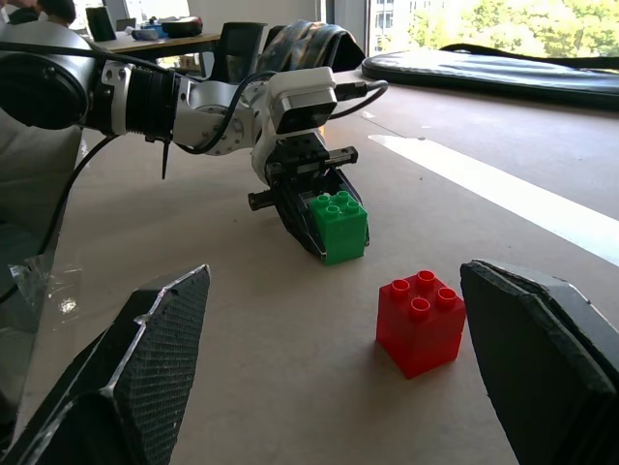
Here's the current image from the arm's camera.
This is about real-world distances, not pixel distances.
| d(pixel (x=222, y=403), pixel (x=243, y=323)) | 2 inches. |
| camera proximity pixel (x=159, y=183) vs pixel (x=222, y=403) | Pixel (x=222, y=403). |
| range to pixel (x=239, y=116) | 14 inches. |
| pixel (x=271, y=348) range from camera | 8 inches. |
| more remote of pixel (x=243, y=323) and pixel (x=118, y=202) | Pixel (x=118, y=202). |
